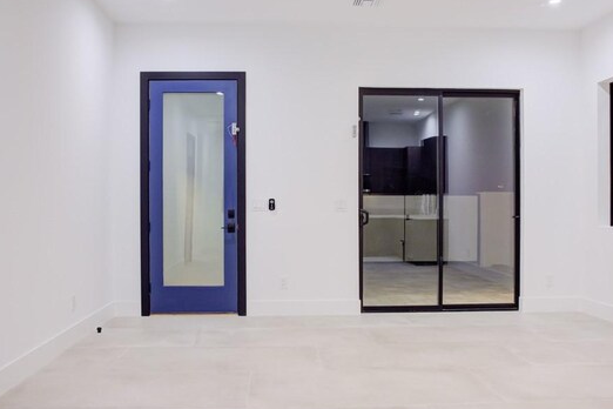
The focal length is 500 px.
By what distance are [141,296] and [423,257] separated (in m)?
2.96

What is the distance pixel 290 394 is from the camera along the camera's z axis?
2792 millimetres

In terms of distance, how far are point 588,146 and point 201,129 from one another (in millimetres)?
3759

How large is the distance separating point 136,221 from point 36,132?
1644 mm

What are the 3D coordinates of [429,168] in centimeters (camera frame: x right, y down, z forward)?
(128, -37, 521)

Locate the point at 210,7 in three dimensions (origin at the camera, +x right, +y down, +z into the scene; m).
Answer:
(-0.83, -1.71, 4.31)

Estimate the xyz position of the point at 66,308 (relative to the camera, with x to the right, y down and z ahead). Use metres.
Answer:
(-1.77, 0.77, 3.65)

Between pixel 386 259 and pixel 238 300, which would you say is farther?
pixel 386 259

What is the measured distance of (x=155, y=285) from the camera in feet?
15.6

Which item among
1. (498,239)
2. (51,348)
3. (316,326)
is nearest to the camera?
(51,348)

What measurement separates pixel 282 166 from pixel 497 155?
224 centimetres

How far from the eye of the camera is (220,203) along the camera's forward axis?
4.78 metres

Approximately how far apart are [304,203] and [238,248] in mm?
757

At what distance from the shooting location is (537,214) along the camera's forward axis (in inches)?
195

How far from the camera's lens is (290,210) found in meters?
4.78

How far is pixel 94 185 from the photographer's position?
13.9 ft

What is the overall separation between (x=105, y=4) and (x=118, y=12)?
18 centimetres

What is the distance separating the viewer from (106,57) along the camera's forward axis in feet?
14.7

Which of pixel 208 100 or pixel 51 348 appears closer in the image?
pixel 51 348

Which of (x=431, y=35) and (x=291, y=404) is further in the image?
(x=431, y=35)

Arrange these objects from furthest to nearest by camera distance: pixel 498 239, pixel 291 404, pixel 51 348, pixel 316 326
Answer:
1. pixel 498 239
2. pixel 316 326
3. pixel 51 348
4. pixel 291 404

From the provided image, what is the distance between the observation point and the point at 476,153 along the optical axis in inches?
204

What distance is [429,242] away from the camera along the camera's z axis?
211 inches
